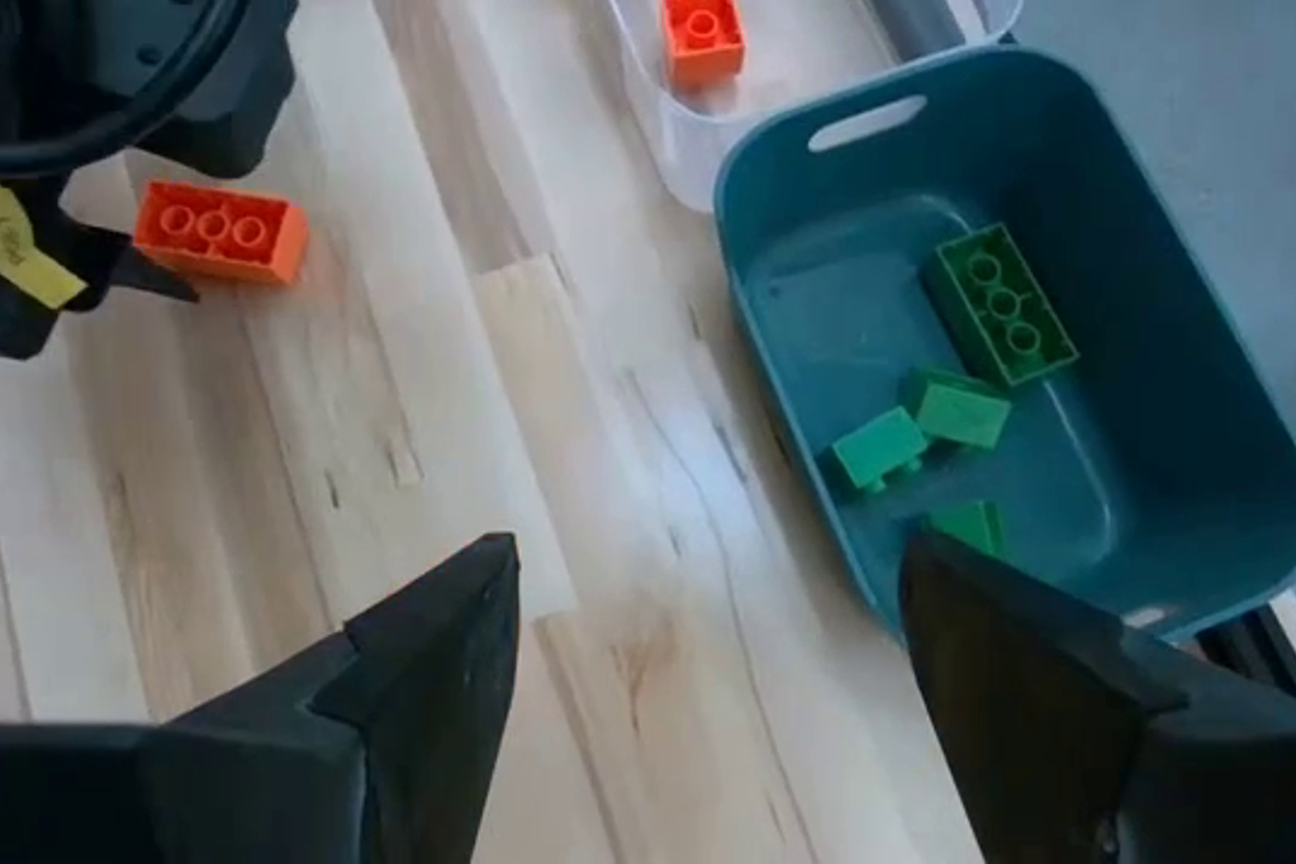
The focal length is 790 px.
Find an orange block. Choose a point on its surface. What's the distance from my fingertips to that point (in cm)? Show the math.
Where the fingertips would meet: at (703, 567), depth: about 10.9 cm
Orange block: at (213, 232), depth: about 33.8 cm
Ahead = object depth - fingertip depth = 33.8 - 10.9 = 22.9 cm
Right of the fingertips: about -19.0 cm
Down from the fingertips: about -10.6 cm
Straight-line distance = sqrt(ahead^2 + right^2 + down^2) = sqrt(22.9^2 + (-19.0)^2 + (-10.6)^2) = 31.6 cm
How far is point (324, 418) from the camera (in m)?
0.333
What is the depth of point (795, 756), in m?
0.303
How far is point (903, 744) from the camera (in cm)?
30.4
